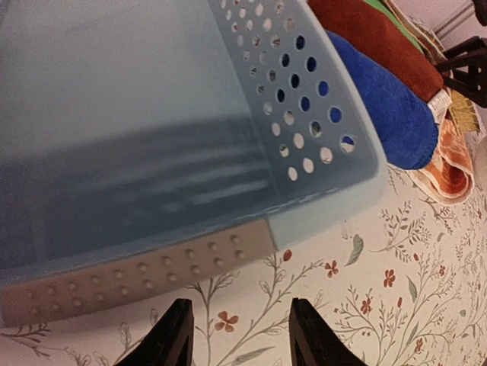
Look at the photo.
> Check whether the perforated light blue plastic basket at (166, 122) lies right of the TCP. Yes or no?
no
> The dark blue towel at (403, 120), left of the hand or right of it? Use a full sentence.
From the hand's current position, the dark blue towel at (403, 120) is to the right.
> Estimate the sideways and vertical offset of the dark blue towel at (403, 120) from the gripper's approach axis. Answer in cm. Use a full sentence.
To line the gripper up with the dark blue towel at (403, 120) in its own frame, it should move 12.7 cm right and 5.5 cm up.
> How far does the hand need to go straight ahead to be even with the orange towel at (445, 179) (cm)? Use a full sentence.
Moving straight along its axis, the tool tip reaches the level of the orange towel at (445, 179) after 15.8 cm.
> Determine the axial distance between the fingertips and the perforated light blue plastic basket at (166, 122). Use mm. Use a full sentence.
Counting only the direction the gripper points, the perforated light blue plastic basket at (166, 122) is ahead of the jaw tips by 95 mm.
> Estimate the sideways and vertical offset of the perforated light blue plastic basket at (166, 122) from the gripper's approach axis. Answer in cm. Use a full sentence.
Aligning the claw with the perforated light blue plastic basket at (166, 122) in the gripper's frame takes 4.8 cm left and 5.2 cm up.
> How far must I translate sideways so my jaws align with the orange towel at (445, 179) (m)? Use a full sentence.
The left/right gap between the gripper fingers and the orange towel at (445, 179) measures 0.243 m right.
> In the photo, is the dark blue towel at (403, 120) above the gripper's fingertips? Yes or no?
Yes.
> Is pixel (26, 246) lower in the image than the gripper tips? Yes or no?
No.
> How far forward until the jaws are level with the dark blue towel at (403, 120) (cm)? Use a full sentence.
The gripper's remaining advance to be level with the dark blue towel at (403, 120) is 11.5 cm.
